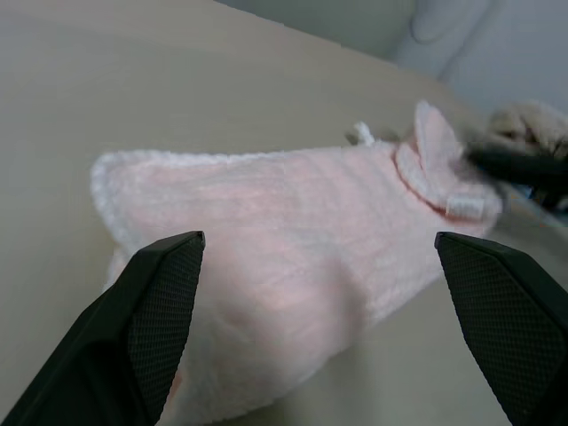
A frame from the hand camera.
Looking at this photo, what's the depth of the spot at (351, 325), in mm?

Approximately 155 mm

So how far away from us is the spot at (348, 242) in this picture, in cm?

Approximately 18.4 cm

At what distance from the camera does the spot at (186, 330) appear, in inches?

Approximately 3.5 in

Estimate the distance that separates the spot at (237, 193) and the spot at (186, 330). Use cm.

Approximately 9.2 cm

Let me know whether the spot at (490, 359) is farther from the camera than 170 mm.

No

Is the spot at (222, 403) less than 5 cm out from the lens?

No

